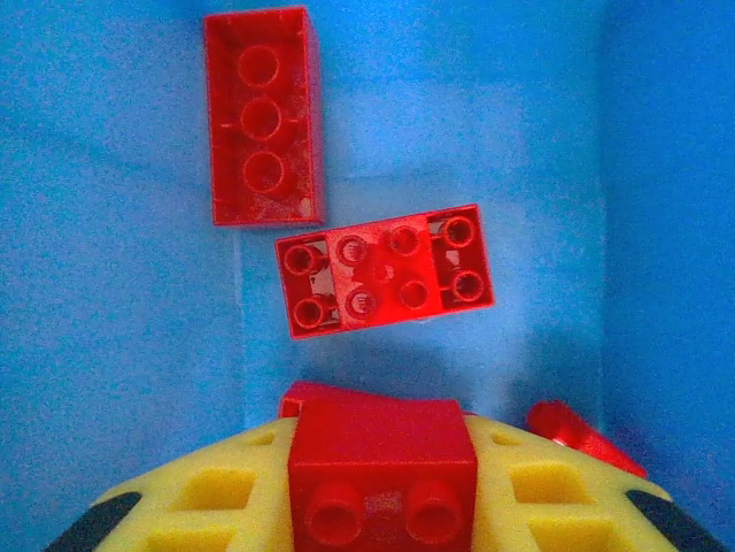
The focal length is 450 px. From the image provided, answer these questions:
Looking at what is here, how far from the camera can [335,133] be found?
0.155 metres

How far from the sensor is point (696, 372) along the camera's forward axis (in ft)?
0.345

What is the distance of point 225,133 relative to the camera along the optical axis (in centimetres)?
13.8

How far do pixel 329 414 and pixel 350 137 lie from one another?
0.102 metres

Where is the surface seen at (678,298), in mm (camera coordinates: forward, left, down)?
(112, -77, 5)

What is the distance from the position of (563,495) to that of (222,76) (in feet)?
0.458

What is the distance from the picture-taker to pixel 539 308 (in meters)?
0.153

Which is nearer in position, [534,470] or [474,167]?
[534,470]

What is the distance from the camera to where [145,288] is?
0.108 m

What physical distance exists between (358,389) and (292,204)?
67 millimetres

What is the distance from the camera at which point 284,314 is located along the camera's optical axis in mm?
159

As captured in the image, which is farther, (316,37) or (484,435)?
(316,37)

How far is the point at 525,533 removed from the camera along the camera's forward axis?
0.184 ft

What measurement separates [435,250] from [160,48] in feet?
0.309

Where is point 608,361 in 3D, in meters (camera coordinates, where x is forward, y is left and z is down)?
(0.146, -0.077, 0.028)

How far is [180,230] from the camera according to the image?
4.90 inches

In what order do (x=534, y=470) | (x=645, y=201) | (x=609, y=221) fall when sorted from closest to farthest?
(x=534, y=470)
(x=645, y=201)
(x=609, y=221)
